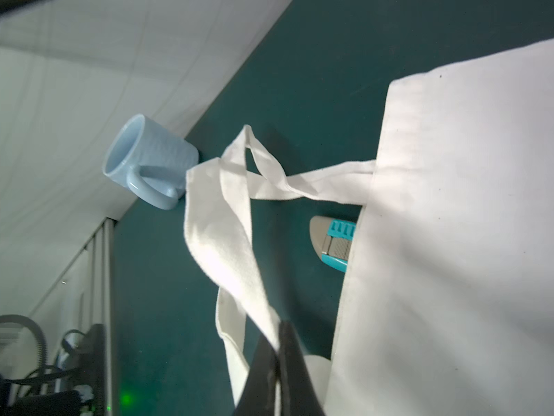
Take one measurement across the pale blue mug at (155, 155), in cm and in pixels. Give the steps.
Actual size ≈ 9.2 cm
Edge pixels: (133, 191), (170, 132)
Apparent size = sqrt((170 - 133)^2 + (191 - 132)^2) = 70 px
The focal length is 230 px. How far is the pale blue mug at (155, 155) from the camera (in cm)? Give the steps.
Distance from the camera = focal length * actual size / apparent size = 230 * 9.2 / 70 = 30.2 cm
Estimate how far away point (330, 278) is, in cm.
17.5
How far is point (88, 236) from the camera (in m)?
0.473
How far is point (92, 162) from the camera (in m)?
0.405
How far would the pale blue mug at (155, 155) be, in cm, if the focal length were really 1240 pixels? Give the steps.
Distance from the camera = focal length * actual size / apparent size = 1240 * 9.2 / 70 = 163.0 cm
